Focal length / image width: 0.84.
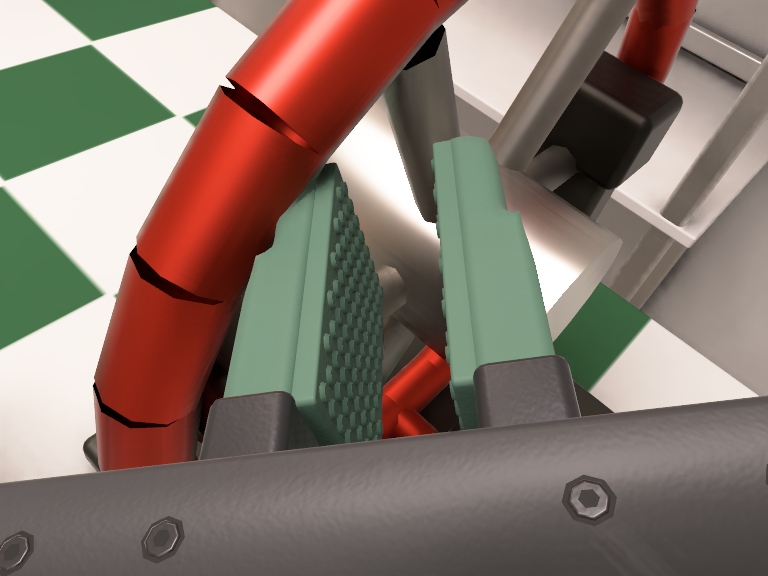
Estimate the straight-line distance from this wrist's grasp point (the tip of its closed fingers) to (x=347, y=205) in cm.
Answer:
1.6

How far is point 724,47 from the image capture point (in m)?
1.090

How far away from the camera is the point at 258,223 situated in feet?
0.359

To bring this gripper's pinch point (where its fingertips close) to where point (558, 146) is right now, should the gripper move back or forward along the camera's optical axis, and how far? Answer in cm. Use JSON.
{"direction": "forward", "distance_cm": 12.9}

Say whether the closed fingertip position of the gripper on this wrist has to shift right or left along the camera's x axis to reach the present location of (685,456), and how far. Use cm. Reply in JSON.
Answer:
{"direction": "right", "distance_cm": 2.4}

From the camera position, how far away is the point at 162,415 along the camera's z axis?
4.99 inches

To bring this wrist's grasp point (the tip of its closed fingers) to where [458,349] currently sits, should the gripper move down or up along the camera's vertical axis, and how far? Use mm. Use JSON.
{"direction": "down", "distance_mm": 20}

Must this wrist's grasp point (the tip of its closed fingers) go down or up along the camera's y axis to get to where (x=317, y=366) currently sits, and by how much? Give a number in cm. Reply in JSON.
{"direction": "down", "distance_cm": 2.3}

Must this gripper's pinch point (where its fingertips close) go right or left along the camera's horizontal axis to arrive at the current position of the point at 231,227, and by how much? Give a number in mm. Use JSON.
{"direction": "left", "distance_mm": 30}

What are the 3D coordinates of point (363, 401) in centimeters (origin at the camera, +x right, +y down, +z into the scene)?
(-0.4, 1.9, 11.0)

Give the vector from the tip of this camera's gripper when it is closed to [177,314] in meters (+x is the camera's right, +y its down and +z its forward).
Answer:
(-0.040, 0.017, -0.018)

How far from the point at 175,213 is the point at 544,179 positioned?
0.170 m

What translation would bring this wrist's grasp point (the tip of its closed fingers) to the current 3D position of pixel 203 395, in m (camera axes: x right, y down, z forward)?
(-0.044, 0.036, 0.010)

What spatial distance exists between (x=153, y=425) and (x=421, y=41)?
0.375 feet

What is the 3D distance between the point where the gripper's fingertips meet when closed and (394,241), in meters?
0.067

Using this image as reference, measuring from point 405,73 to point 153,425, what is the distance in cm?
10.7

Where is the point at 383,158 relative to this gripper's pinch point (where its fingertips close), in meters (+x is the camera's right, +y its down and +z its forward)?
(-0.004, -0.028, 0.070)

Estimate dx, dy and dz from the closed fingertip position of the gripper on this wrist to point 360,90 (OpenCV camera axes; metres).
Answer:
(-0.008, -0.020, -0.024)

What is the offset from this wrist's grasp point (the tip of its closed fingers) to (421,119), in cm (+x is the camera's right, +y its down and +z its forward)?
(0.4, -2.4, 0.8)

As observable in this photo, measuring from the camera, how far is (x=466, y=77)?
37.66 inches
